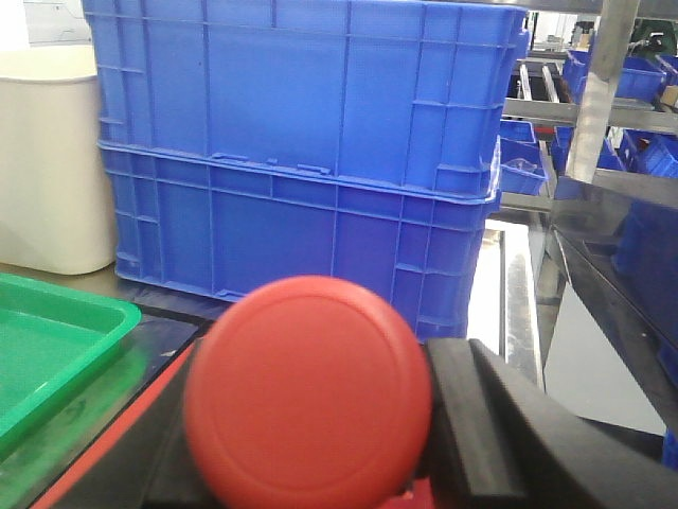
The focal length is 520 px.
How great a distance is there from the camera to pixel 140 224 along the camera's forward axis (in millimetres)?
587

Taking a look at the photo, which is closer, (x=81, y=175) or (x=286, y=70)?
(x=286, y=70)

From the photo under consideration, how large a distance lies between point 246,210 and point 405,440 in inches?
18.91

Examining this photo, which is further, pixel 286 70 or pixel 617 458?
pixel 286 70

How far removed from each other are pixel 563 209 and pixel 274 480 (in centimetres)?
63.6

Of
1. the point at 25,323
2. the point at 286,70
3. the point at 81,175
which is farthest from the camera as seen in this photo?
the point at 81,175

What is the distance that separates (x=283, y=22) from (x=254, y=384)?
438 mm

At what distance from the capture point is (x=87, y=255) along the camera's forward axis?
24.42 inches

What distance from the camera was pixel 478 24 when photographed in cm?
41.9

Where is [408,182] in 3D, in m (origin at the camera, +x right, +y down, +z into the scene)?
(0.065, -0.052, 0.486)

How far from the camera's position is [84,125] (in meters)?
0.561

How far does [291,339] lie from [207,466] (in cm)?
2.2

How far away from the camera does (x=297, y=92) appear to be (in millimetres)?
483

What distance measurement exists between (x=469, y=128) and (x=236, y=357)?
40.6 cm

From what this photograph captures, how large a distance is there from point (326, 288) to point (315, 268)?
0.459 m

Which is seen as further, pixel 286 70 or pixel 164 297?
pixel 164 297

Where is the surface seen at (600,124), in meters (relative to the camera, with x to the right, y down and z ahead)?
(0.347, -0.152, 0.702)

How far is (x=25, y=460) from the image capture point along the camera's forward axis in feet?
1.250

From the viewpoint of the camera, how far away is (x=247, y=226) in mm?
551

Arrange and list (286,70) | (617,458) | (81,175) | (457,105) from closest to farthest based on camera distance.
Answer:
(617,458)
(457,105)
(286,70)
(81,175)

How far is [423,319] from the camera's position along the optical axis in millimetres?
528

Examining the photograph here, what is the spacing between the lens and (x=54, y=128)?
1.788 ft

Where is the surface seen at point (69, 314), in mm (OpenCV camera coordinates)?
(-268, 75, 528)
